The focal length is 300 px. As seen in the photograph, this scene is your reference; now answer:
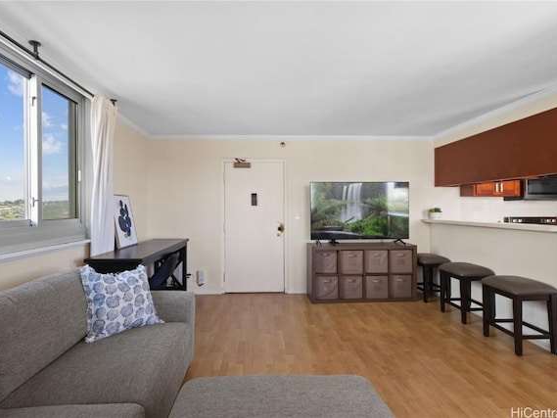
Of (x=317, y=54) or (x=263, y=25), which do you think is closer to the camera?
(x=263, y=25)

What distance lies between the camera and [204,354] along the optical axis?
2671 millimetres

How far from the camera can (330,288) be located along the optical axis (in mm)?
4192

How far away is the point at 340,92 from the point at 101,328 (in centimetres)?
275

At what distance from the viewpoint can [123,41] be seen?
6.59ft

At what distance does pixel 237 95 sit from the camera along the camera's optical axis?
2984mm

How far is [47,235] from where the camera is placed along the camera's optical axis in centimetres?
237

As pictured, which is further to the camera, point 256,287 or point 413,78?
point 256,287

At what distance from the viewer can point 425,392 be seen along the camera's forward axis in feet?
7.04

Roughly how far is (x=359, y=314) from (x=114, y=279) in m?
2.79

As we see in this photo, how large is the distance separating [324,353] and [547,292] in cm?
202

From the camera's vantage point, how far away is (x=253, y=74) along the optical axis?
2518mm

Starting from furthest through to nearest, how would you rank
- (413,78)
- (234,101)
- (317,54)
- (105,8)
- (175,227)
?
1. (175,227)
2. (234,101)
3. (413,78)
4. (317,54)
5. (105,8)

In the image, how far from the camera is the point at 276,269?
4629mm

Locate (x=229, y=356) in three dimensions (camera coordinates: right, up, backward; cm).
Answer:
(-42, -128, -264)

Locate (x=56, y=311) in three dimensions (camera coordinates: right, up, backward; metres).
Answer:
(-1.26, -0.58, -1.72)

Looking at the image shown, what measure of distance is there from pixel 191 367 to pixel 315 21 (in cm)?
265

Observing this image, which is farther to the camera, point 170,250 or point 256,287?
point 256,287

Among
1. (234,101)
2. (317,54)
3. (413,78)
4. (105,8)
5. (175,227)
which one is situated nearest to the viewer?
(105,8)

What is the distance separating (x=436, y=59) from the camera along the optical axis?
228 cm

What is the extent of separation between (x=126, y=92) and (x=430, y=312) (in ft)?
13.8

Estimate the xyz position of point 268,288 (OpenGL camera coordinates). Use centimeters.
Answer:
(-15, -121, -462)

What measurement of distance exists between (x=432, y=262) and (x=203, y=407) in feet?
12.2
